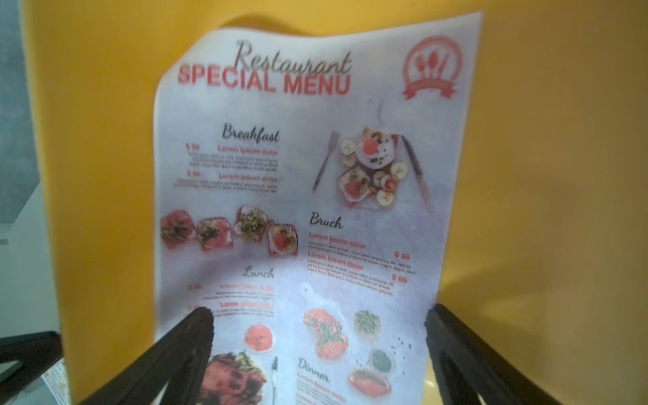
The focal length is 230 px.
(1) In your own frame, how far and which ways do you need to move to touch the menu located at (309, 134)?
1. 1 cm to the left, then 6 cm up, then 5 cm forward
2. 1 cm to the left, then 6 cm down, then 5 cm forward
Solution: 1
